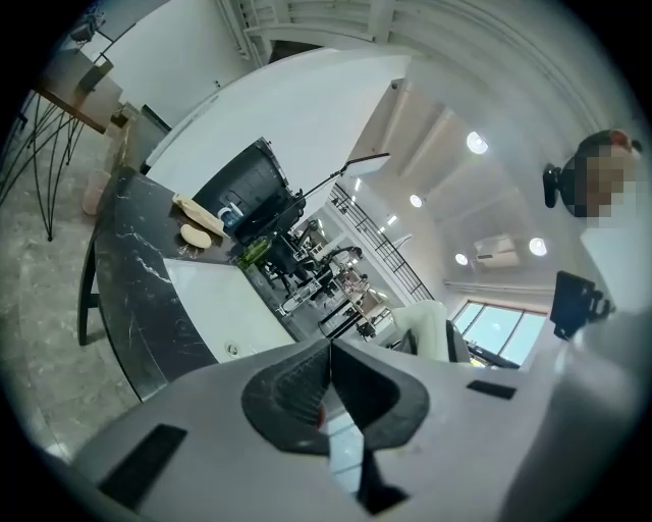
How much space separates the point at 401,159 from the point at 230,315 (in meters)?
6.540

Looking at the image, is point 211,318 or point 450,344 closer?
point 450,344

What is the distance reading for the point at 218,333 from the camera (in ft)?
0.809

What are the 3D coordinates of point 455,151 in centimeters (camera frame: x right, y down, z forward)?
(379.7, -327.8, 319.1)

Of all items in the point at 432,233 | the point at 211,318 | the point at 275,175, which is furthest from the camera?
the point at 432,233

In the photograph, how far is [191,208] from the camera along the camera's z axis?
0.363m

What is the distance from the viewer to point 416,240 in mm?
5985

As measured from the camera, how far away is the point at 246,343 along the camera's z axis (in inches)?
11.70

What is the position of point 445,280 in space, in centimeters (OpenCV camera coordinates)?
(541.9, 91.1, 607.2)

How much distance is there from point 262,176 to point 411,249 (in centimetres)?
677.5

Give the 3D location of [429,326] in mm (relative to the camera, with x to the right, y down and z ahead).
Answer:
(123, 80, 160)

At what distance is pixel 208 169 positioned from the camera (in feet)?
2.236

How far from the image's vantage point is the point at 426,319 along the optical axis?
0.552 feet

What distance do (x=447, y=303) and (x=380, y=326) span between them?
3.233 m

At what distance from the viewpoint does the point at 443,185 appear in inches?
165.61

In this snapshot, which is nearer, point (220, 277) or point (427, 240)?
point (220, 277)

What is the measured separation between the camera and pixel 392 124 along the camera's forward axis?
398.2 centimetres

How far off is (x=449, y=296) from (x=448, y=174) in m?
5.120

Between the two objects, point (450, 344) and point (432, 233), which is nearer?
point (450, 344)

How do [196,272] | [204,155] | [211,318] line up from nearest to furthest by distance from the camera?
[211,318] → [196,272] → [204,155]

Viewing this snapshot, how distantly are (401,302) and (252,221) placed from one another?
6302mm

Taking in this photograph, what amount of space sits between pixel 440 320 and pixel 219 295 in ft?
1.467

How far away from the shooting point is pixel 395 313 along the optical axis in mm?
202
